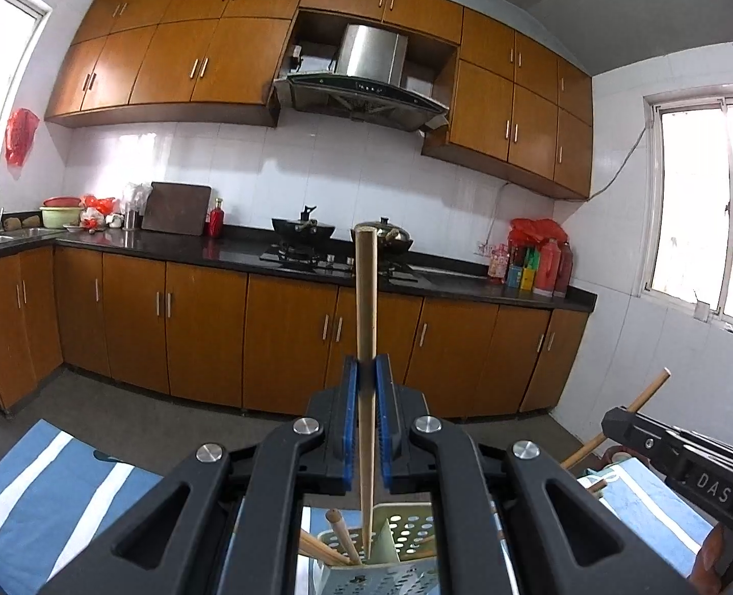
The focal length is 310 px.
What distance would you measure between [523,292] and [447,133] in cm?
103.6

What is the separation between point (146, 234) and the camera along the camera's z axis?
55.67 inches

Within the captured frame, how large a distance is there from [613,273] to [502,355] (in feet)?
2.921

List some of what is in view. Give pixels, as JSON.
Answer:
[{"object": "wooden chopstick", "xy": [366, 305]}, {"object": "dark counter", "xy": [214, 249]}, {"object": "pale green perforated utensil holder", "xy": [367, 586]}]

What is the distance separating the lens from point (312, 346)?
1.356 m

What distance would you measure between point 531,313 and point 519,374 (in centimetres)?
36.8

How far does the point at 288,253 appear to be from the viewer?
58.60 inches

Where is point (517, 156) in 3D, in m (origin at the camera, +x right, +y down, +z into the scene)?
(0.856, -0.791, 1.507)

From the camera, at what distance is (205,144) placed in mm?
1537

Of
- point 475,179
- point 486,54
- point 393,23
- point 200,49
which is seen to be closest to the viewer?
point 200,49

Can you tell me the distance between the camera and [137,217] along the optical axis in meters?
1.491

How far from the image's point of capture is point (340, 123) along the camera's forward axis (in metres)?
1.654

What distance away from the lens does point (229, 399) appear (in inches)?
53.60

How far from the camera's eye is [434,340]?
1456 mm

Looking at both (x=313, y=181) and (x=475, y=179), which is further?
(x=475, y=179)

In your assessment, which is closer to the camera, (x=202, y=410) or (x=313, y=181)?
(x=202, y=410)

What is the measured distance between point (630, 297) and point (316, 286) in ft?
5.632

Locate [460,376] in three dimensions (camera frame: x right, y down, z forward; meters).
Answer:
(0.485, 0.412, 1.543)
